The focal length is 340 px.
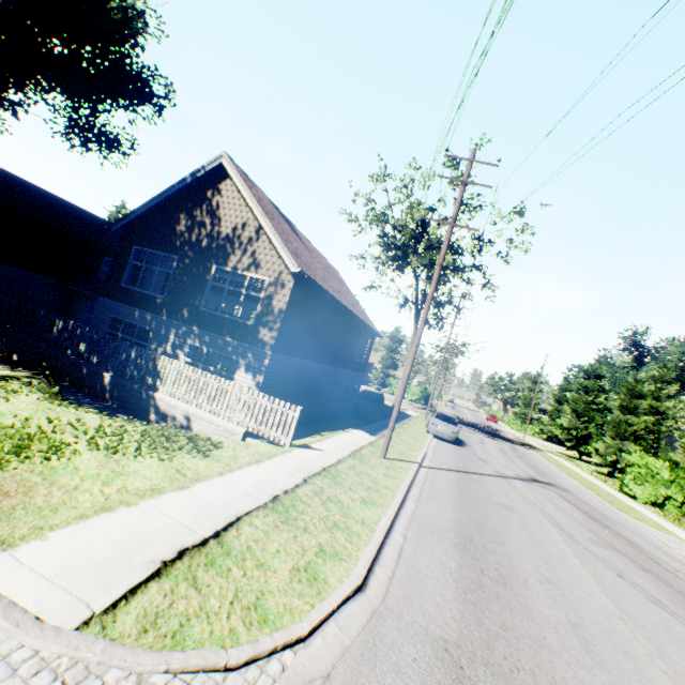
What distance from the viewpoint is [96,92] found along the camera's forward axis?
2378cm

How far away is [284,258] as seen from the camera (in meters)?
13.6

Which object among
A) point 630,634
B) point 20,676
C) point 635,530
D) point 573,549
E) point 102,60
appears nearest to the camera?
point 20,676

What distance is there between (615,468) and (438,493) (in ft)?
101

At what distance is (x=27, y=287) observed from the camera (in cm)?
2236

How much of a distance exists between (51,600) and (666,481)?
30201 millimetres

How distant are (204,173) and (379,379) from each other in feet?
137

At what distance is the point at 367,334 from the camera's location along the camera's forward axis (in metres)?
25.7

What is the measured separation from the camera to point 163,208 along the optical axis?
54.4ft

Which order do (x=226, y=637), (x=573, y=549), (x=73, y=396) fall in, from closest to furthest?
(x=226, y=637) < (x=573, y=549) < (x=73, y=396)

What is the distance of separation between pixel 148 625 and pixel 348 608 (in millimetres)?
2341

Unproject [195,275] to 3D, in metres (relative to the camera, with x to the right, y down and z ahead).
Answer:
(-6.61, -3.00, 15.38)

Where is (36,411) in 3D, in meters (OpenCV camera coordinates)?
(-6.70, 1.51, 7.51)

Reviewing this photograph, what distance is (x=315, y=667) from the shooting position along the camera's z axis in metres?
3.41

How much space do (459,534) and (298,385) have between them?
1042 cm

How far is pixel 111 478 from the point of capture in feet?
18.7

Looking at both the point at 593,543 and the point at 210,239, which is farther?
the point at 210,239

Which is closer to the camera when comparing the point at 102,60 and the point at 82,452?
the point at 82,452

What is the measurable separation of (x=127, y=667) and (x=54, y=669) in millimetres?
519

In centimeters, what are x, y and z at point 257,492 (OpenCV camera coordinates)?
(-164, 290, 661)

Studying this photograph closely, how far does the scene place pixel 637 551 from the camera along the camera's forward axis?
10.8 m

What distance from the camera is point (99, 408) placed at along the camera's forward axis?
11703 millimetres

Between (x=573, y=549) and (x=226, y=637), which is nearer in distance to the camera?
(x=226, y=637)
